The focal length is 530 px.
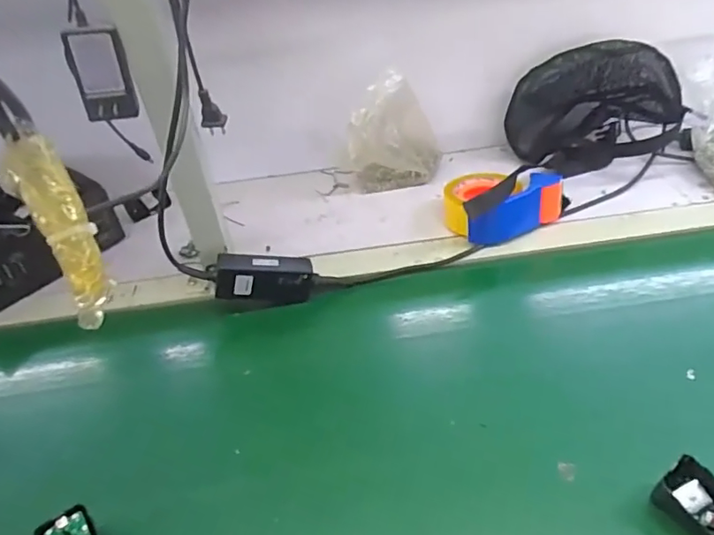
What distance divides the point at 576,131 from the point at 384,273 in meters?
0.452

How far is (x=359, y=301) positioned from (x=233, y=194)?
0.323 m

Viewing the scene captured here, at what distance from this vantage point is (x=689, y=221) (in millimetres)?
722

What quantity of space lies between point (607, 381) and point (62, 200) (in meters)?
0.610

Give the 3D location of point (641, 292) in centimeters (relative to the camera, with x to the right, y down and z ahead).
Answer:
(34.3, 3.0, 63.8)

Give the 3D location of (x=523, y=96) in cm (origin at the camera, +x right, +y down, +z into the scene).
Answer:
(26.1, -26.7, 82.9)

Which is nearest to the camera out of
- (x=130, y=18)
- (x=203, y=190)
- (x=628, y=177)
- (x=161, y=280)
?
(x=130, y=18)

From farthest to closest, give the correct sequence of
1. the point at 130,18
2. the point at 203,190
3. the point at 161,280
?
the point at 161,280 > the point at 203,190 > the point at 130,18

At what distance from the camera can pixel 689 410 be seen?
1.887 ft

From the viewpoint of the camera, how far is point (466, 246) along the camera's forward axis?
28.50 inches

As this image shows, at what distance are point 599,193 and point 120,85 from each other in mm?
660

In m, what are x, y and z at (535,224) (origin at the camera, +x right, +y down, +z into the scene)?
(0.246, -0.059, 0.730)

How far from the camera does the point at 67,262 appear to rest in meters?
0.193

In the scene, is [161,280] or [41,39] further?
[161,280]

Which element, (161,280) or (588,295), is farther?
(161,280)

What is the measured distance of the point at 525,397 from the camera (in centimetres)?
65.0

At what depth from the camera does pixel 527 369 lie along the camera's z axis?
0.656m

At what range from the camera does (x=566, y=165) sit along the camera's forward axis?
83.4 centimetres

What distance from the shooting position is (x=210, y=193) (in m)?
0.615

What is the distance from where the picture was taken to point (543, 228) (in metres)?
0.738

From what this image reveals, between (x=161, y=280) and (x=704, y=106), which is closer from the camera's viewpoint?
(x=161, y=280)

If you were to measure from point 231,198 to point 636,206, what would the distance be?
613 millimetres

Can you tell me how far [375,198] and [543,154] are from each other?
0.976ft
